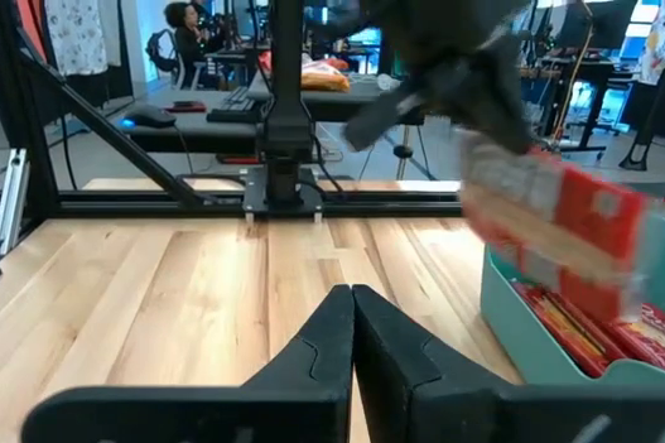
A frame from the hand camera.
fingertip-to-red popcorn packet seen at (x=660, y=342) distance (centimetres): 35.5
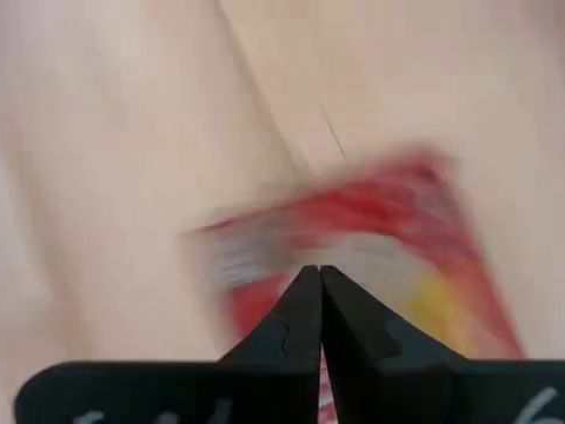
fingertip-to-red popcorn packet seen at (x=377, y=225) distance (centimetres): 4.8
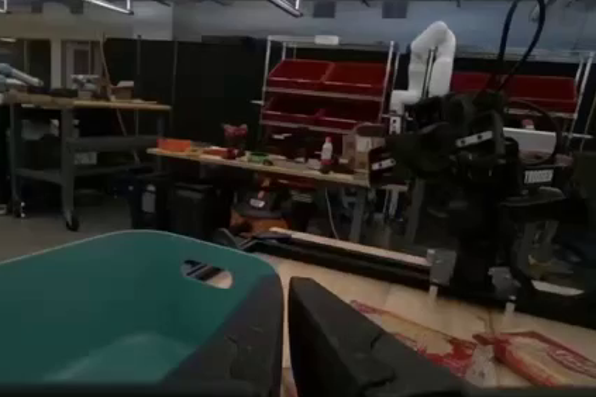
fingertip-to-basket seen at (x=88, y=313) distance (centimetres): 37.3
